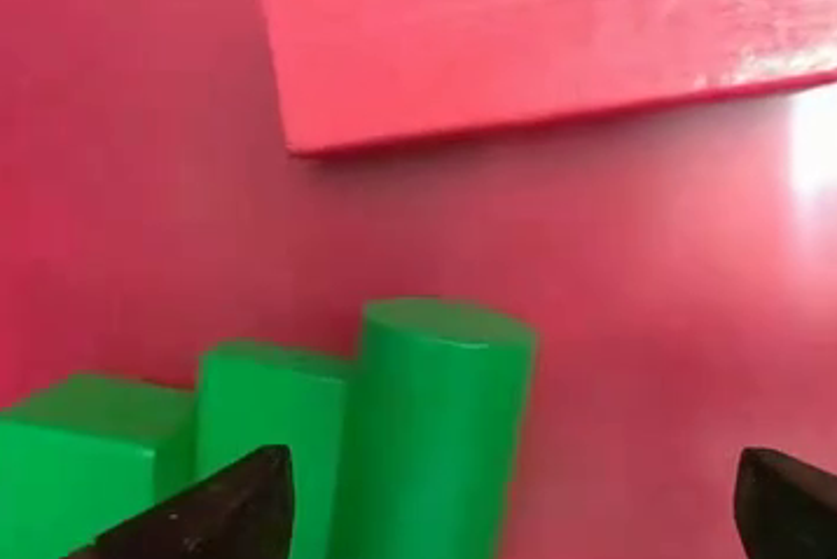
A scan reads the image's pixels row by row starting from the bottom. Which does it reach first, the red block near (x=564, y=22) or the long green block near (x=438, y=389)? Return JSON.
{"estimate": "the long green block"}
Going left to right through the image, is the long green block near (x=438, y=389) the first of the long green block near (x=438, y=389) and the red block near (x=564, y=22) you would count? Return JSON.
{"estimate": "yes"}
